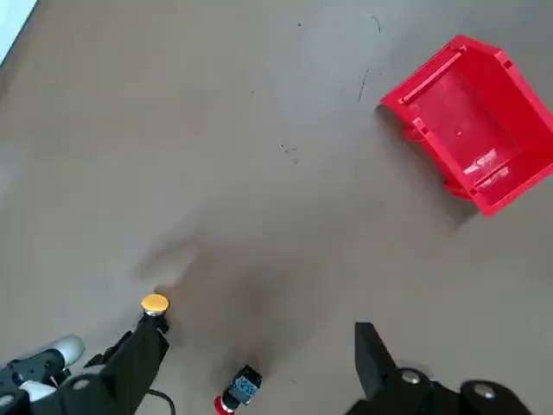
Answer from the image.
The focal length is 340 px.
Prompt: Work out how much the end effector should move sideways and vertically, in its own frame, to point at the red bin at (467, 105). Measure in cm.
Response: right by 24.5 cm, up by 15.2 cm

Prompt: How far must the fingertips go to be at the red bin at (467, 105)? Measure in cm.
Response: roughly 40.2 cm

